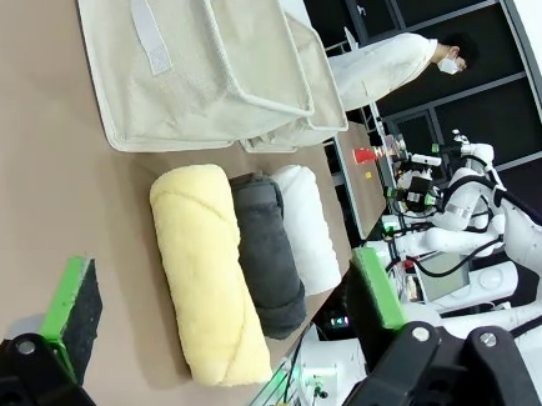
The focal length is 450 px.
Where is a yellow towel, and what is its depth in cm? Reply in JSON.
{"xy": [221, 336], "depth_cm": 38.5}
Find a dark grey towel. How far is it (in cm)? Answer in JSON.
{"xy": [265, 252], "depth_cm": 52.7}
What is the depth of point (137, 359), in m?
0.357
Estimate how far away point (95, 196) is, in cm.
38.0
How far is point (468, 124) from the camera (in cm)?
397.5
